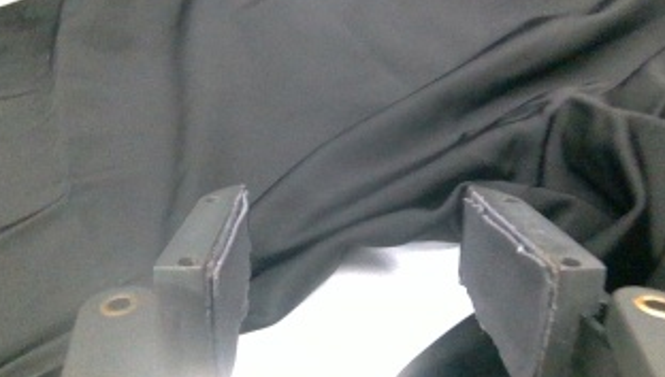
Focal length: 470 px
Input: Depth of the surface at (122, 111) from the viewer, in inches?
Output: 7.0 in
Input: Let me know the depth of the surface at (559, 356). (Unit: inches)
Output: 2.7 in
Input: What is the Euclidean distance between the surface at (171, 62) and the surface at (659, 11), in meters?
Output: 0.196 m
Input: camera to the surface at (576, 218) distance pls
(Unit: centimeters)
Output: 13.0 cm
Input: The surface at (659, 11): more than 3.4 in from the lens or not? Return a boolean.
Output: true
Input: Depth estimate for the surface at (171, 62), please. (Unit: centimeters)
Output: 19.0 cm
